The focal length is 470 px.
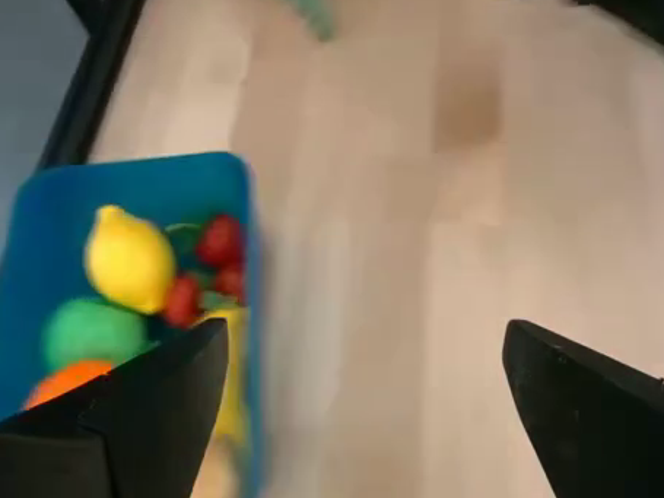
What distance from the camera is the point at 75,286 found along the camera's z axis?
0.901 ft

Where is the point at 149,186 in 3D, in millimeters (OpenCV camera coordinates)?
(-102, -35, 263)

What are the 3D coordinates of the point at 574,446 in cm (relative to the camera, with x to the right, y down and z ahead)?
(4.1, 3.4, 8.0)

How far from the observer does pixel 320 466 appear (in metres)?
0.248

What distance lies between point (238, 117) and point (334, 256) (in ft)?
0.424

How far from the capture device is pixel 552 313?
0.905ft

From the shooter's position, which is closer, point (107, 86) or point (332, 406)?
point (332, 406)

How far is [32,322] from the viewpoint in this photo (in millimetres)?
243

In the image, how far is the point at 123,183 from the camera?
260 mm

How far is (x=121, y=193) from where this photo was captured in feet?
0.871

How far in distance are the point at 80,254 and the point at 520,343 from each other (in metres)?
0.265

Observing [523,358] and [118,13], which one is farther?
[118,13]

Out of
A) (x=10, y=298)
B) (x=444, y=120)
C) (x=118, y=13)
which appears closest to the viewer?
(x=10, y=298)

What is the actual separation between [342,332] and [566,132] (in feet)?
0.676

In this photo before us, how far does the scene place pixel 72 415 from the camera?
0.203 ft

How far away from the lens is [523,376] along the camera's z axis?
9.6 cm

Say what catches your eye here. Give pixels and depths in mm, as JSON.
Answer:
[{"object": "tupperware", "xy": [88, 202], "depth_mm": 267}, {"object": "lemon", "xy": [129, 259], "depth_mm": 245}]

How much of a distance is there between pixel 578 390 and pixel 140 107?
0.351 metres
